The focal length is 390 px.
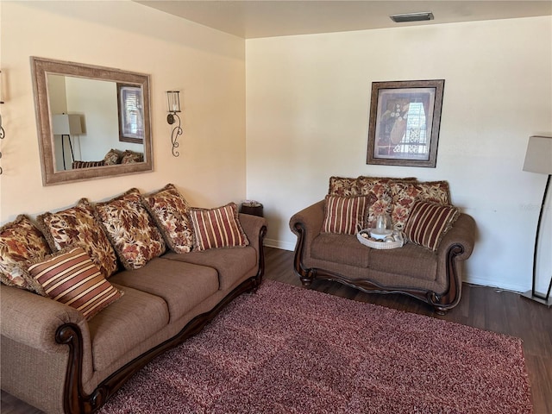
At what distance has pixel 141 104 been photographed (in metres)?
3.29

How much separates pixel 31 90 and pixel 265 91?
103 inches

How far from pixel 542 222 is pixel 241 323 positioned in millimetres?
2854

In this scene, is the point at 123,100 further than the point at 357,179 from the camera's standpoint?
No

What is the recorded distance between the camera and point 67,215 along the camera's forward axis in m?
2.55

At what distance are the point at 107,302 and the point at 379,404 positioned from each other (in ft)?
5.40

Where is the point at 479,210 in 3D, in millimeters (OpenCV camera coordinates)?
(1972, 38, 3754)

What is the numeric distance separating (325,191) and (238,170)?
3.58 feet

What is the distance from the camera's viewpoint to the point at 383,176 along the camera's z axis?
4.13 m

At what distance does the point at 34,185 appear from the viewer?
2553 mm

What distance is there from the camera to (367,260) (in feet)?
11.1

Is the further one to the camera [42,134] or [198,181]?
[198,181]

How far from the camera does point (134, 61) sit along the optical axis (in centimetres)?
316

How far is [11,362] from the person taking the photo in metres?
2.06

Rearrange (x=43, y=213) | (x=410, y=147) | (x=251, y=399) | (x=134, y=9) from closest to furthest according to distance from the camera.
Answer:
(x=251, y=399)
(x=43, y=213)
(x=134, y=9)
(x=410, y=147)

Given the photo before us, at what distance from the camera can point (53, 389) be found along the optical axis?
191cm

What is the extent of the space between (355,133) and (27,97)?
2986mm

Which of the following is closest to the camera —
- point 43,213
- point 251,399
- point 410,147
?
point 251,399

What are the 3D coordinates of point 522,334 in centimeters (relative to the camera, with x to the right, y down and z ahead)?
(184, 95, 291)

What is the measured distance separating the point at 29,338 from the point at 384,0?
3156mm

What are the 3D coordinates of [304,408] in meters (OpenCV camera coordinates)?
(0.16, 1.10, 2.12)

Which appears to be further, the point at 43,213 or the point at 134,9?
the point at 134,9

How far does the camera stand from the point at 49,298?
201 centimetres
